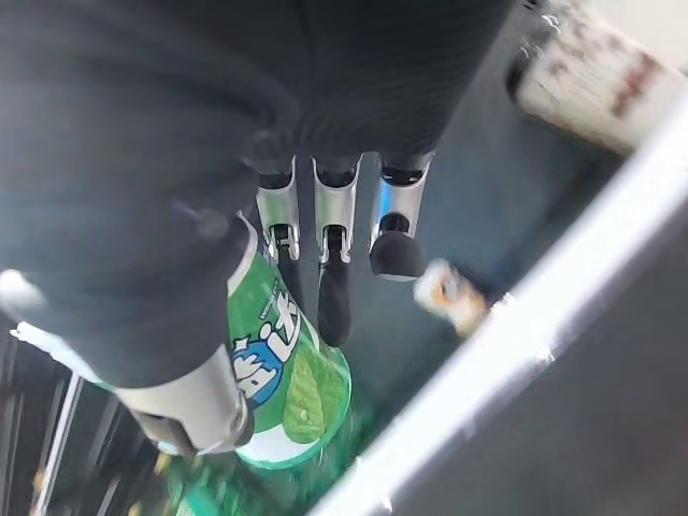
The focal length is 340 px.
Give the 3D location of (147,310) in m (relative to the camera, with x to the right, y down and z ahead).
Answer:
(-0.032, 0.006, 0.061)

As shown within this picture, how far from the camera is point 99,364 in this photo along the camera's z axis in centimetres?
6.5

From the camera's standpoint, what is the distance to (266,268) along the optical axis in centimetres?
10.1

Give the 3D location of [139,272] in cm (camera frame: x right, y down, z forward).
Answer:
(-3.0, 0.0, 5.5)

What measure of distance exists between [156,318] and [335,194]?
10.0 centimetres

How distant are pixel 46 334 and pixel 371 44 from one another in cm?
7.5

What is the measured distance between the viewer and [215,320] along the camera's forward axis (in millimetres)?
73

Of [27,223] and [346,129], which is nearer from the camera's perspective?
[27,223]

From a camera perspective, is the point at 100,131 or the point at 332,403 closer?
the point at 100,131

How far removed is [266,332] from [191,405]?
0.03m

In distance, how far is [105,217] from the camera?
0.158 ft

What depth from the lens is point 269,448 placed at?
12.1 centimetres

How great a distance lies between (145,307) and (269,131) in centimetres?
3.9

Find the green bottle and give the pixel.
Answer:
(285, 376)

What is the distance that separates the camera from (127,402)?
75mm

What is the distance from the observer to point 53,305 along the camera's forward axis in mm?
55

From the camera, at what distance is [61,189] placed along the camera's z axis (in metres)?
0.04

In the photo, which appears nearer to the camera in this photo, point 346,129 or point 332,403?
point 346,129
